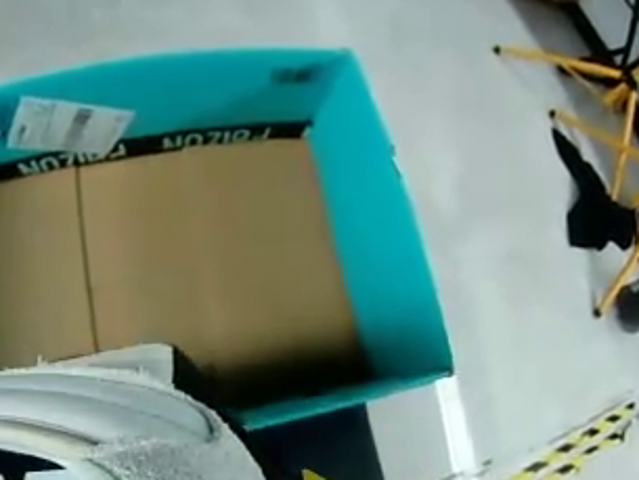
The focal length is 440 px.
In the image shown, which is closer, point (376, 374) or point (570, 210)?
point (376, 374)

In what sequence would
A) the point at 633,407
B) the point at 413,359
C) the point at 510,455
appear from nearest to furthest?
the point at 413,359, the point at 510,455, the point at 633,407

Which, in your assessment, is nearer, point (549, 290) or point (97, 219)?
point (97, 219)

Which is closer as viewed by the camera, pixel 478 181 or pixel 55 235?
pixel 55 235

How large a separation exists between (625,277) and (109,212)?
189.3cm

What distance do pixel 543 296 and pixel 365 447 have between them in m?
1.393

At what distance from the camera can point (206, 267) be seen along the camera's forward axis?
0.420 m

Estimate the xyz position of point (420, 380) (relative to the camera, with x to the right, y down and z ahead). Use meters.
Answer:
(0.072, 0.095, 0.293)

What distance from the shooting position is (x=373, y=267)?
15.37 inches

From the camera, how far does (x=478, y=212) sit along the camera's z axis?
5.144 feet

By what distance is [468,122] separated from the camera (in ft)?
5.642

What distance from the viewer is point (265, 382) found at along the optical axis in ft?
1.300

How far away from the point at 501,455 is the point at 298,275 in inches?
49.03

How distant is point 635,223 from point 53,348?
87.89 inches

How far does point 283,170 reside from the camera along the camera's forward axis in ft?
1.566

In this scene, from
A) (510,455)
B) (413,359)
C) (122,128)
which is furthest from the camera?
(510,455)

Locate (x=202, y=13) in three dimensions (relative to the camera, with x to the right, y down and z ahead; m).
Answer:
(-0.425, -0.908, 1.544)

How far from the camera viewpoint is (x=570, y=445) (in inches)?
53.60

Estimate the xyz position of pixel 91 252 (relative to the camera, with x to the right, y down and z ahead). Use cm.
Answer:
(-22.0, 0.6, 39.1)

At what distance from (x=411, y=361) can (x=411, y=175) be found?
4.121 feet

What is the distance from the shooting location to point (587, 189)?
1.774m

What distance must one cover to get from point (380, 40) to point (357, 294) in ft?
5.291

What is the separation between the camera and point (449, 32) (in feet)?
6.306
